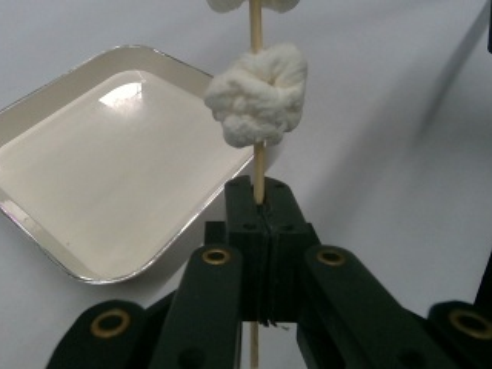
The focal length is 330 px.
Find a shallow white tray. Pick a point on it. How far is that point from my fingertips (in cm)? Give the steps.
Where the fingertips would meet: pixel (250, 203), depth ≈ 11.2 cm
Shallow white tray: pixel (100, 162), depth ≈ 20.6 cm
Ahead = object depth − fingertip depth = 20.6 − 11.2 = 9.4 cm
Right of the fingertips ≈ -8.3 cm
Down from the fingertips ≈ -2.0 cm
Total distance = √(ahead² + right² + down²) = √(9.4² + (-8.3)² + (-2.0)²) = 12.7 cm
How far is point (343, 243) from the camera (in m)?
0.173
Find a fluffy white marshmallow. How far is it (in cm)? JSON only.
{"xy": [254, 94], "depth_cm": 8.5}
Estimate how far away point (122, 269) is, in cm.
16.4
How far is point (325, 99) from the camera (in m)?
0.242
